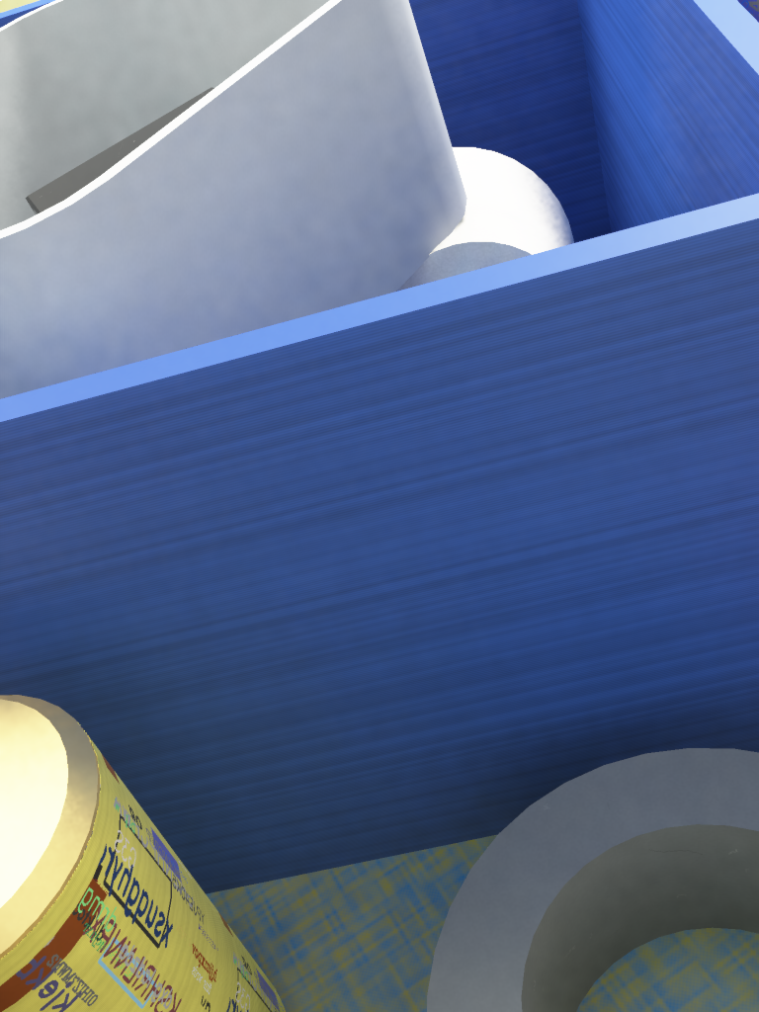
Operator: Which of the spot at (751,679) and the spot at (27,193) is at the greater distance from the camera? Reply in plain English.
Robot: Of the spot at (751,679) and the spot at (27,193), the camera is farther from the spot at (27,193).
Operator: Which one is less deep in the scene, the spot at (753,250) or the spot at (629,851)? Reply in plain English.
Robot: Looking at the spot at (753,250) and the spot at (629,851), what sits nearer the lens is the spot at (753,250).
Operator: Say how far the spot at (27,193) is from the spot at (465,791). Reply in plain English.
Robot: The distance separating the spot at (27,193) and the spot at (465,791) is roughly 26.4 cm.
